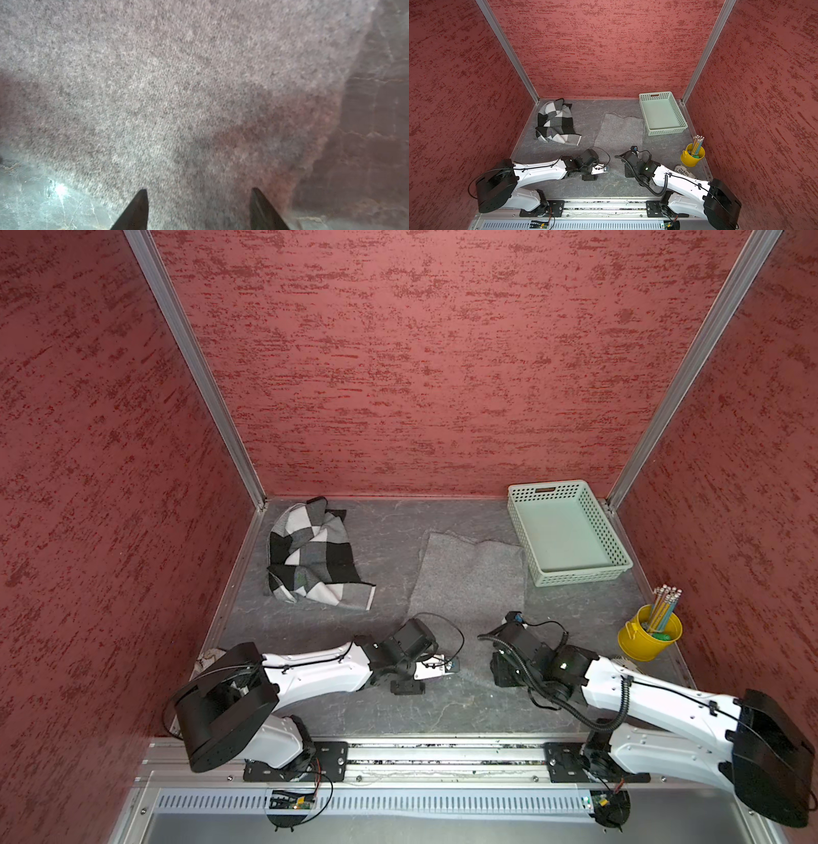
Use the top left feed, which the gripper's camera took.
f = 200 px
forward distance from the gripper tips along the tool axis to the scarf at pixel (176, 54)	5.1 centimeters
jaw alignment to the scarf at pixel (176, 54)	left 1.2 centimeters, then up 5.4 centimeters
